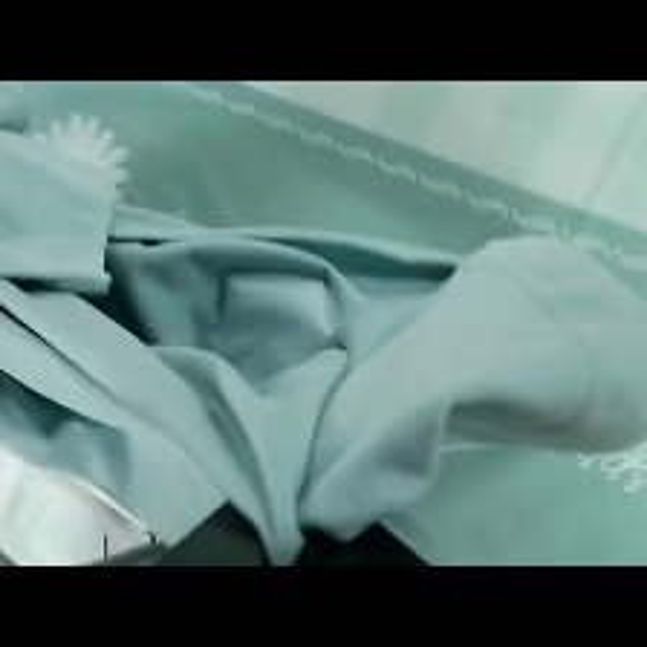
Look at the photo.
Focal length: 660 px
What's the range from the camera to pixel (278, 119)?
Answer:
52.6 cm
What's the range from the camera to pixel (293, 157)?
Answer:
52.3 cm
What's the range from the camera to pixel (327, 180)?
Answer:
51.2 cm
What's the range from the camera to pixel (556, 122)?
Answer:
45.6 cm
